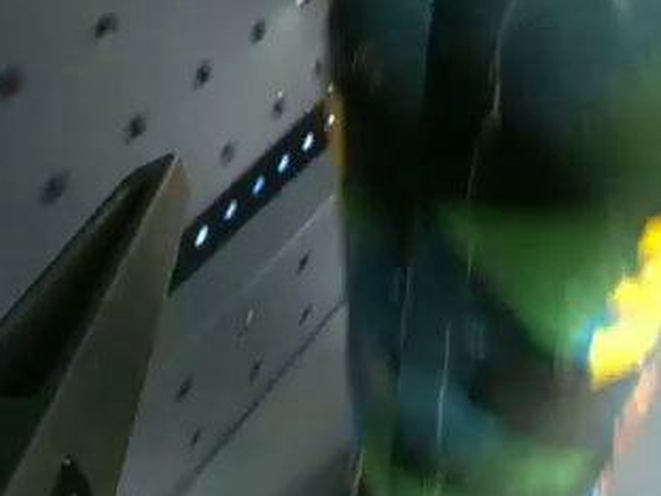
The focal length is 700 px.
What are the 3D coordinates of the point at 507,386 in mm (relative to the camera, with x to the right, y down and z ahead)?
(25, 19, 96)

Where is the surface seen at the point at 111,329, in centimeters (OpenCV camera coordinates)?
(-2.9, 1.1, 9.7)

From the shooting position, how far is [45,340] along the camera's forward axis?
0.092 metres

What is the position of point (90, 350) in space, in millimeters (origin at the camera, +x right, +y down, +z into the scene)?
(-29, 13, 90)

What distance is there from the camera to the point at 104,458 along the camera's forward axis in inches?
3.74

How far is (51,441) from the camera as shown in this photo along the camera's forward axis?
80mm

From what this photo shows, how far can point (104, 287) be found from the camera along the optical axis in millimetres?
98

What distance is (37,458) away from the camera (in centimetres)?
7.7

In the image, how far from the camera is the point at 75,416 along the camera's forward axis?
0.283 ft

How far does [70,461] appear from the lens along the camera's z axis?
0.085 metres

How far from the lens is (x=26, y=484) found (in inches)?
2.94

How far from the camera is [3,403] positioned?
81 millimetres
